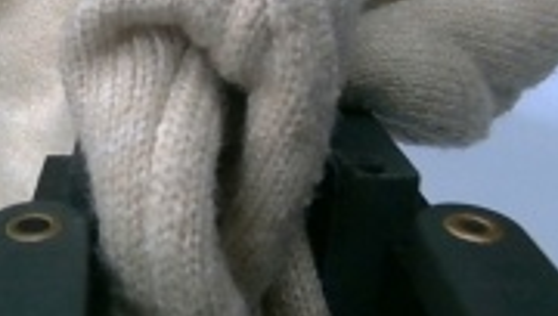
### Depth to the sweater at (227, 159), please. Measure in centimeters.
approx. 8.0 centimeters

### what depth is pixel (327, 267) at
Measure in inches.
approx. 3.4 inches

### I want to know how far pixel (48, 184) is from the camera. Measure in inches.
approx. 3.4 inches

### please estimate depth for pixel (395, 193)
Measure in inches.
approx. 3.2 inches

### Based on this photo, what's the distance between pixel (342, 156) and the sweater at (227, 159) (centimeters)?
approx. 1.4 centimeters

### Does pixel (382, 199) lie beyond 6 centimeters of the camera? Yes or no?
yes

